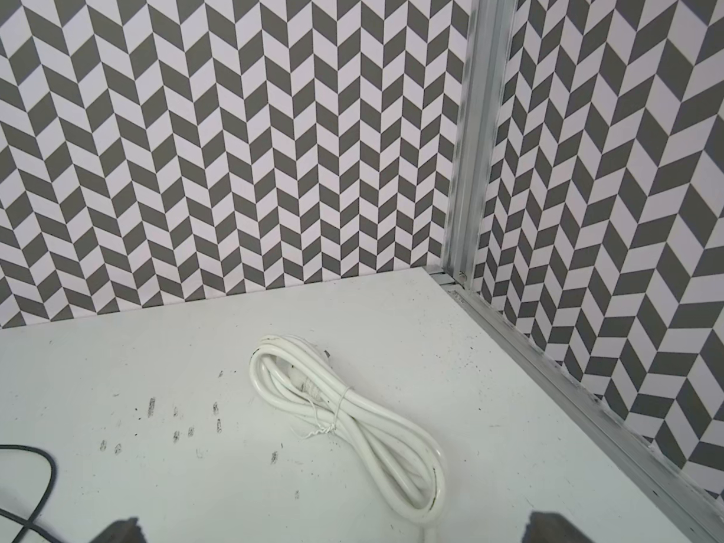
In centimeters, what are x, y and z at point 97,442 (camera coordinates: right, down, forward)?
(-19.7, 11.9, 25.9)

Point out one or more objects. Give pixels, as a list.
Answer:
- coiled white cord (346,418)

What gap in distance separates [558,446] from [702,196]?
0.603 ft

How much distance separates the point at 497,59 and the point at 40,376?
540 mm

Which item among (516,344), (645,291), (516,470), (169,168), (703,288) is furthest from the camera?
(516,344)

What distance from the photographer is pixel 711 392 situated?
319mm

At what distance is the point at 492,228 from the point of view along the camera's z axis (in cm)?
50.8

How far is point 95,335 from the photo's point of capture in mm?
385

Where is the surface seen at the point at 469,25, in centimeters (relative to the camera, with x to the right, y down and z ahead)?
(10.5, -23.5, 44.9)

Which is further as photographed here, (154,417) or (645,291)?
(645,291)

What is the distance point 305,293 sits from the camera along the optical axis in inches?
18.74

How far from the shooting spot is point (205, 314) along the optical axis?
1.405 feet

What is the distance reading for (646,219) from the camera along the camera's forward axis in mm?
345

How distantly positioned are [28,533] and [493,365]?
365 mm

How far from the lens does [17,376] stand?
1.042 feet

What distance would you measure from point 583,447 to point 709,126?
21.3cm

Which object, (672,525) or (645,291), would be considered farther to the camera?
(645,291)

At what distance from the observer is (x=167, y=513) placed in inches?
8.61
